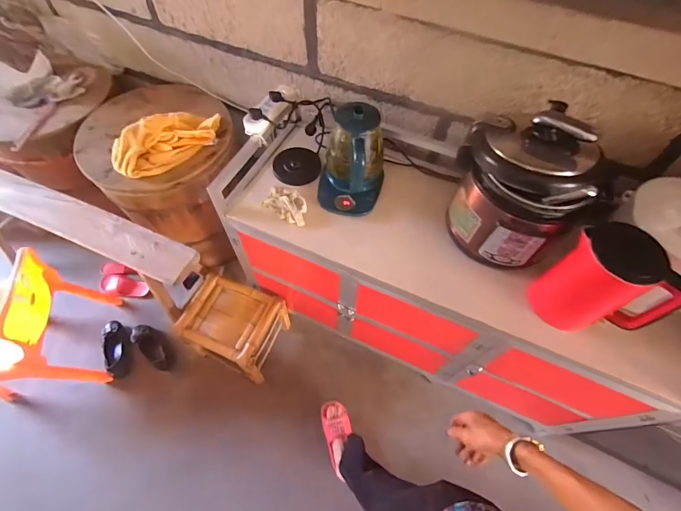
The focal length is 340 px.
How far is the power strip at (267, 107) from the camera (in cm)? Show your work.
Edge pixels: (246, 135), (294, 88)
Physical size ≈ 19.1 cm
Size in pixels = √((294 - 246)² + (135 - 88)²) = 67 px
Depth = focal length × physical size / size in pixels = 340 × 19.1 / 67 = 96.9 cm
